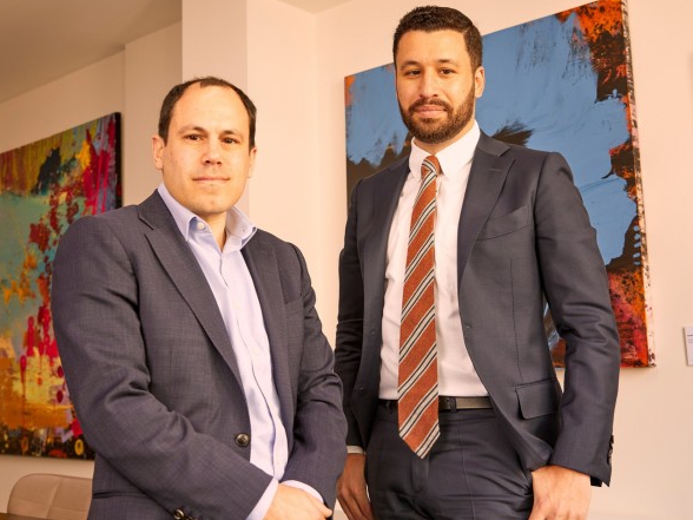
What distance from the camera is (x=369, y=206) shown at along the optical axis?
226 cm

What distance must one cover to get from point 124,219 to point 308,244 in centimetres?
281

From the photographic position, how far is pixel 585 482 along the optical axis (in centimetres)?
178

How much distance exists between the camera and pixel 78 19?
510cm

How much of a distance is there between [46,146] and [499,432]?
492 centimetres

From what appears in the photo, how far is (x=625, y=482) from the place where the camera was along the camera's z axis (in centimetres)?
344

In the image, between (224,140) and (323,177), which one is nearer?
(224,140)

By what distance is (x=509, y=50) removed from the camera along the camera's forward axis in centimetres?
386

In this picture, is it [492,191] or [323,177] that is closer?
[492,191]

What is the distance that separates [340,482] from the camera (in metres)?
2.17

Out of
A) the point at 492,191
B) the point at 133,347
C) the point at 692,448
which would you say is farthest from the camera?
the point at 692,448

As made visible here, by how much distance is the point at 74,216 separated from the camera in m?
5.68

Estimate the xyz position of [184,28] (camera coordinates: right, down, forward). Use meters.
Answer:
(-0.85, -1.22, 4.63)

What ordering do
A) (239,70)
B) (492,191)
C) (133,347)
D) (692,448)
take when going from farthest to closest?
(239,70)
(692,448)
(492,191)
(133,347)

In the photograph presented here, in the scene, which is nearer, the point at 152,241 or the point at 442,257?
the point at 152,241

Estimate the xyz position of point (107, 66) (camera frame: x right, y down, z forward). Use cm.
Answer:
(-158, -128, 579)

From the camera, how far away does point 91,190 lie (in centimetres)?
559

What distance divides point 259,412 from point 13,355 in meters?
4.86

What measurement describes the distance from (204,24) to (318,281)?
1.45 metres

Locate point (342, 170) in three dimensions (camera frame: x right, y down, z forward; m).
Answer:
(-0.02, -0.46, 4.52)

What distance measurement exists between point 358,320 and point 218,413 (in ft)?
2.20

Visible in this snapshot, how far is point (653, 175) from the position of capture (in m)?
3.44

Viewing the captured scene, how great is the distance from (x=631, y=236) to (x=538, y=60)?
0.87m
